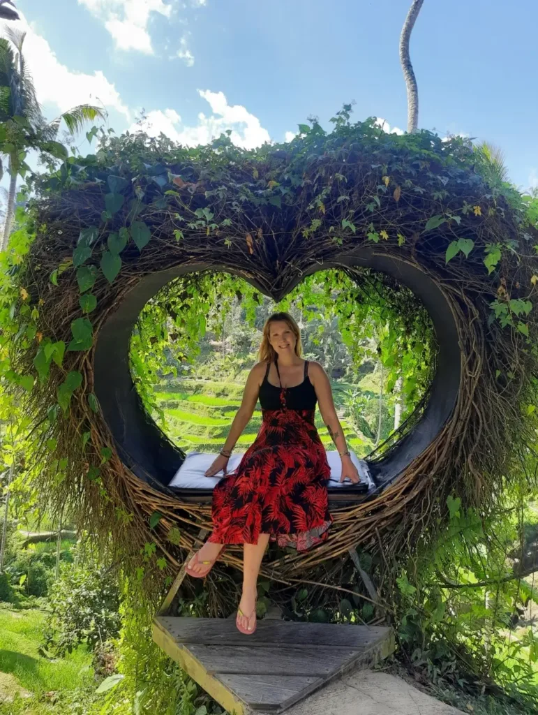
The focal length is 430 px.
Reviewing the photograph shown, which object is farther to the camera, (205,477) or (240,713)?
(205,477)

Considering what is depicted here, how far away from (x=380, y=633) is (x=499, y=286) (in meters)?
1.63

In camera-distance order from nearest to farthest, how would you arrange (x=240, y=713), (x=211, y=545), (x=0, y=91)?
(x=240, y=713), (x=211, y=545), (x=0, y=91)

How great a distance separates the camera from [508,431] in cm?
203

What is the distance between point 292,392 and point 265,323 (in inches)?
19.5

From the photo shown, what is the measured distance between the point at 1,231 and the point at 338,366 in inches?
521

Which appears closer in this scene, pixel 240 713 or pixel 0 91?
pixel 240 713

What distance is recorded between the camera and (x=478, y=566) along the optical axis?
218 cm

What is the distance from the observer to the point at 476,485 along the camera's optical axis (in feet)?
6.75

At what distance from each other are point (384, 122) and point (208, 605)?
2.41 metres

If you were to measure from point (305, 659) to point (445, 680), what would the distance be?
745 mm

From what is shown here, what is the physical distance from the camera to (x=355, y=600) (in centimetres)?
215

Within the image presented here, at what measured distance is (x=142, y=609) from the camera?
2.37 meters

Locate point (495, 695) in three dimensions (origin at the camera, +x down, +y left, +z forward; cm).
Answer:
(163, -110, 209)

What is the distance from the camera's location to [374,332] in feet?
11.5

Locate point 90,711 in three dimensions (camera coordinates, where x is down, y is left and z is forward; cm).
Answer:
(347, 175, 422)

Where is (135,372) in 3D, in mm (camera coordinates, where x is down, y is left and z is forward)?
(98, 875, 2826)

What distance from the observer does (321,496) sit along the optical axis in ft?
6.94

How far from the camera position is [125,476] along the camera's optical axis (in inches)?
85.1

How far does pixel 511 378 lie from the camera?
6.36ft

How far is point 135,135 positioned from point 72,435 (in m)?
1.41

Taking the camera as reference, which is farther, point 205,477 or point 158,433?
point 158,433

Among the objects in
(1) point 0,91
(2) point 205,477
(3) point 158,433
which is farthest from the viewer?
(1) point 0,91
